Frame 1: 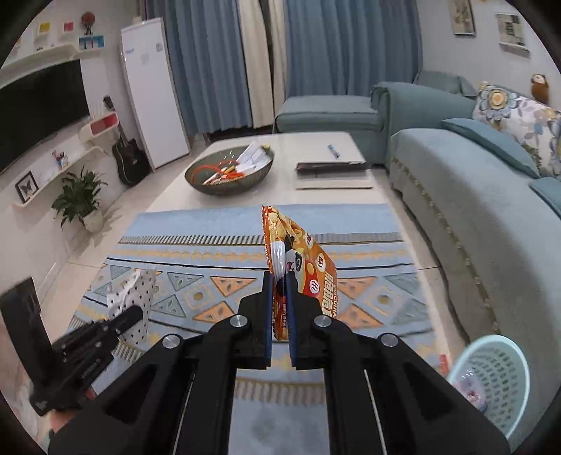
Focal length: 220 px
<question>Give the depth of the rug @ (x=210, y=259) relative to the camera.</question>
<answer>It's roughly 41.3 centimeters from the lens.</answer>
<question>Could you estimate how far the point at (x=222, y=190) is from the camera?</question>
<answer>Maybe 54.0 centimeters.</answer>
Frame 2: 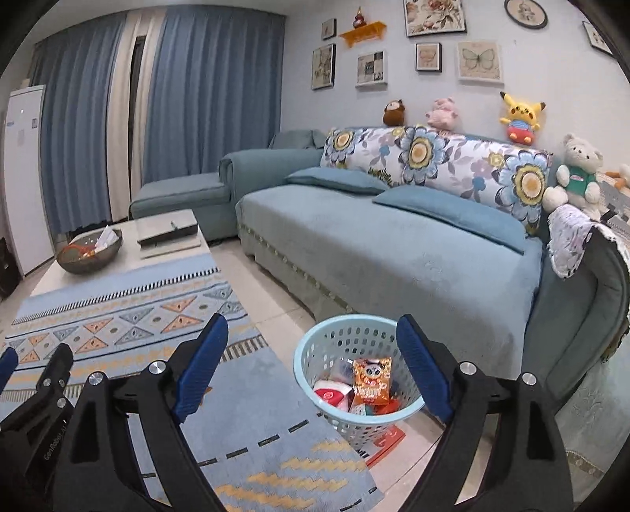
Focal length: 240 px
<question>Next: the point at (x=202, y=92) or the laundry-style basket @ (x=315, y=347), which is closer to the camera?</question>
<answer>The laundry-style basket @ (x=315, y=347), it seems.</answer>
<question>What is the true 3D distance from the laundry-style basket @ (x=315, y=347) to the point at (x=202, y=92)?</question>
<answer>They're about 267.9 centimeters apart.</answer>
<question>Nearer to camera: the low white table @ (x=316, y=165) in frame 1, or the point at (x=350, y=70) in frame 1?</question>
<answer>The low white table @ (x=316, y=165) in frame 1 sits closer.</answer>
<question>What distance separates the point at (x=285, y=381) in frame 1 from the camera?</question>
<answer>I'd say 22.7 centimeters.</answer>
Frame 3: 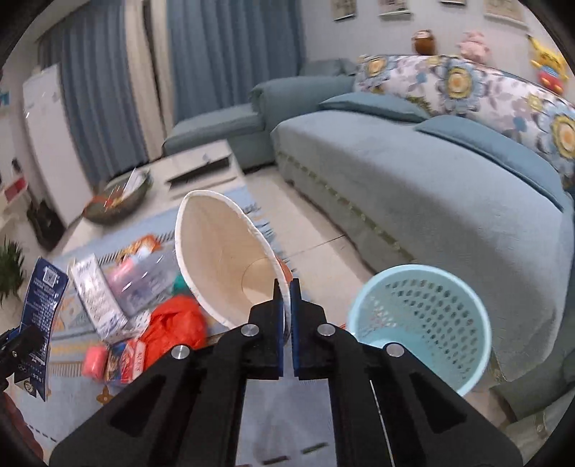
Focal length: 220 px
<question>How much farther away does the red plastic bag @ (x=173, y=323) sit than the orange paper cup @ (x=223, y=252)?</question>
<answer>About 8.8 centimeters further away.</answer>
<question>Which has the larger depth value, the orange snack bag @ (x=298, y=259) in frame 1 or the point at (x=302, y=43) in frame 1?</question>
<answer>I'd go with the point at (x=302, y=43) in frame 1.</answer>
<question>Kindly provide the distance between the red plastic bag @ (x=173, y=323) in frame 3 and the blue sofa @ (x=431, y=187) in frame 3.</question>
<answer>It comes to 57.7 centimeters.</answer>
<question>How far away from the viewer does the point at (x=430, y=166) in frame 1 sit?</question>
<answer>About 74.5 centimeters from the camera.</answer>
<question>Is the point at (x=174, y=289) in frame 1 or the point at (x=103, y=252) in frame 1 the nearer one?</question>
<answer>The point at (x=174, y=289) in frame 1, by the look of it.</answer>
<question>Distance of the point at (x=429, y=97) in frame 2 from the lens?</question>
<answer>Approximately 115.8 centimeters.</answer>
